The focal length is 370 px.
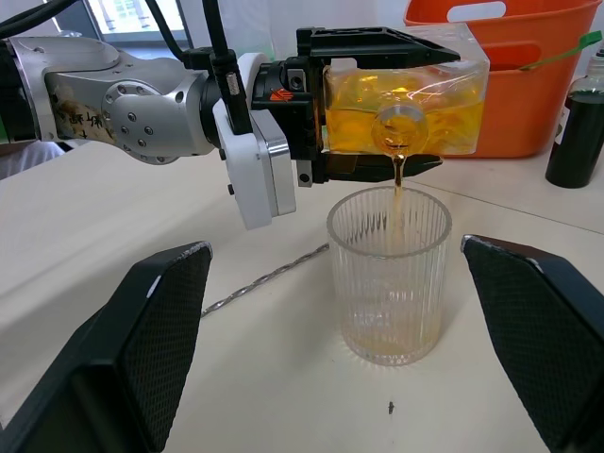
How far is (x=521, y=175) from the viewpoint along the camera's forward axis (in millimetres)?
380

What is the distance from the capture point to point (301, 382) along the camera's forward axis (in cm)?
23.1

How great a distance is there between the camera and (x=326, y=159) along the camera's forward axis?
225 millimetres

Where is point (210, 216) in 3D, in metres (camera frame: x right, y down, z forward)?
(-0.098, -0.008, 0.398)

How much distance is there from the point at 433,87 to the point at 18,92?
227 millimetres

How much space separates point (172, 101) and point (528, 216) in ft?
1.002

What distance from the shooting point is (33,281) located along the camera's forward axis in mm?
350

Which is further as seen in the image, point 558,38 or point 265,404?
point 558,38

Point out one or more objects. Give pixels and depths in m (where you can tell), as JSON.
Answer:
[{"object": "glass", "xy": [389, 284]}, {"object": "thin yellow stream", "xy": [397, 180], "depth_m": 0.214}]

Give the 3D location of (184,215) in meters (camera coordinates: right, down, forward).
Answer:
(-0.129, -0.009, 0.406)

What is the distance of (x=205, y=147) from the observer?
8.68 inches

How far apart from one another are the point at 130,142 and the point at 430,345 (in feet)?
0.723

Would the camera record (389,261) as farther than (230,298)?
No

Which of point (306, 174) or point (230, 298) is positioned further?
point (230, 298)

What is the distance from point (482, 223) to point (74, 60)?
12.96 inches

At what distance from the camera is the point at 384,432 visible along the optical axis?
0.200 meters

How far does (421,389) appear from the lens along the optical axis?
0.216m

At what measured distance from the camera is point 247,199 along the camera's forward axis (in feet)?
0.568
